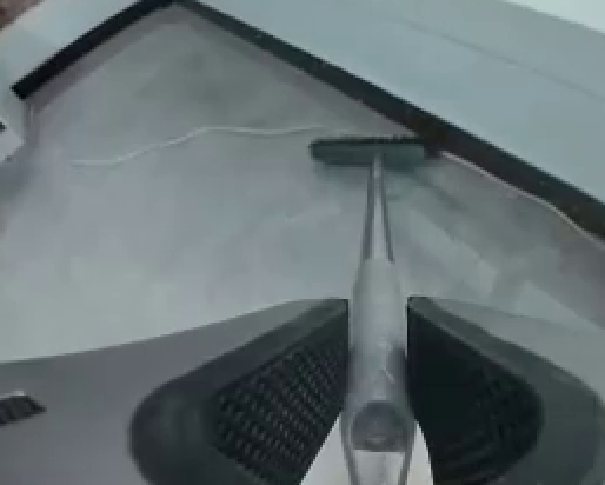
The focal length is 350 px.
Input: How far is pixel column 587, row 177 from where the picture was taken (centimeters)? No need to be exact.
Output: 46 centimeters.
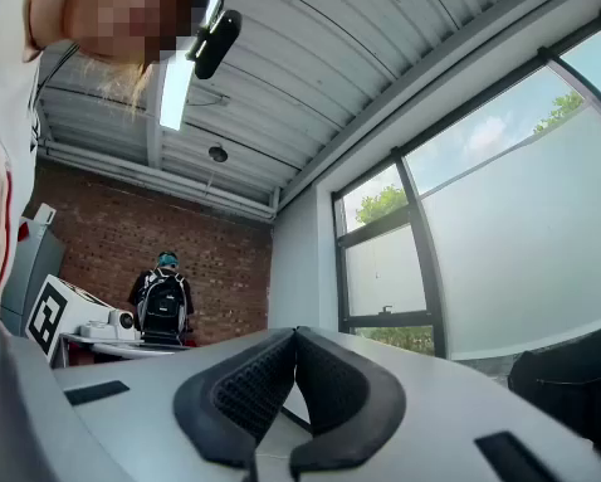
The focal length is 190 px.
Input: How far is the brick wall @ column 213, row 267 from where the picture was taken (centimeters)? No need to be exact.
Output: 239 centimeters.
